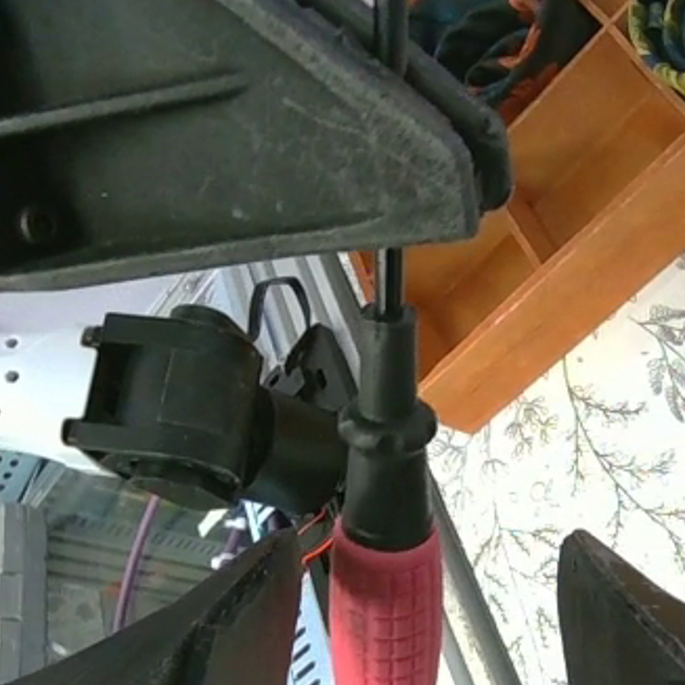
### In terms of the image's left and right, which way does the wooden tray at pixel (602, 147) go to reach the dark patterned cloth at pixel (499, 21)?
Left.

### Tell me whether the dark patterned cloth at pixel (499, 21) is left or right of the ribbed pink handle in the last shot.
Right.

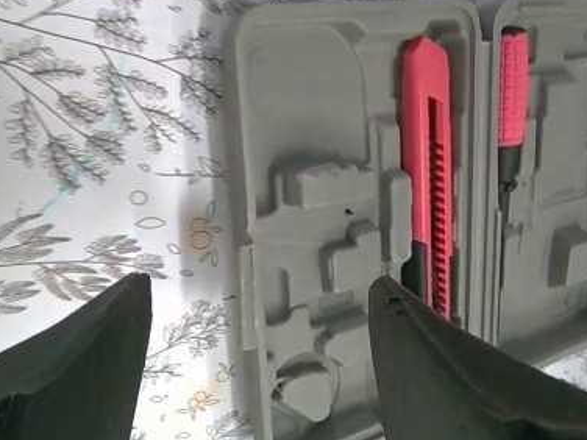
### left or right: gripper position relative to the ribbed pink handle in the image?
Left.

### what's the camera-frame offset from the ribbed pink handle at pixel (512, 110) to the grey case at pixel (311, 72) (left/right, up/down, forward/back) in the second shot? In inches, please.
3.9 in to the left, 0.4 in up, 1.4 in back.

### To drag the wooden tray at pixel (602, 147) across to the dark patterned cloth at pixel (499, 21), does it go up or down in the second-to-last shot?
Up.

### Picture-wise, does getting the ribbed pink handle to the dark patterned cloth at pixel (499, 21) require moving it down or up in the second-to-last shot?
Up.

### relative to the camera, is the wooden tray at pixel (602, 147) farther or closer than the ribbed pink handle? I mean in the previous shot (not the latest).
Farther.

